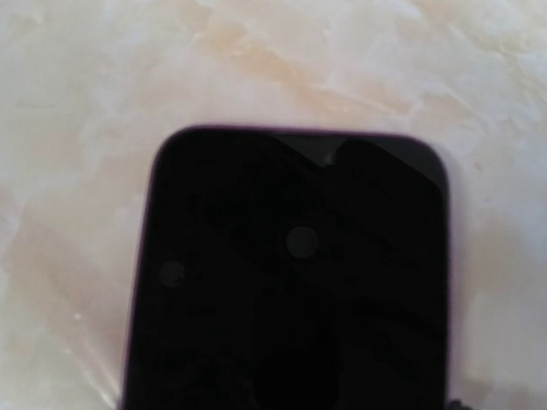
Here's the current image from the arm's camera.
Input: How far back from the lens is pixel [277, 70]?
(A) 4.8 inches (B) 22.0 inches (C) 8.0 inches (D) 13.3 inches
Output: A
Input: Can you tell how far pixel [122, 214] is from the camera?
(A) 2.2 inches (B) 8.9 inches (C) 4.4 inches (D) 1.1 inches
Output: C
Input: How far is pixel [228, 299] from where the picture was taken?
(A) 3.9 inches (B) 2.3 inches (C) 1.3 inches
Output: A
Input: From where this photo was taken, how far away is pixel [31, 283]?
(A) 2.5 inches (B) 4.2 inches
Output: B
Input: Need depth of pixel [124, 365] from the camera.
(A) 4.0 inches (B) 2.1 inches
Output: A
Input: Estimate the camera's range to pixel [84, 292].
(A) 8.1 inches (B) 4.2 inches (C) 15.8 inches
Output: B
Input: How far is pixel [479, 120] from me, looking through this camera?
(A) 8.0 inches (B) 2.7 inches (C) 4.7 inches
Output: C
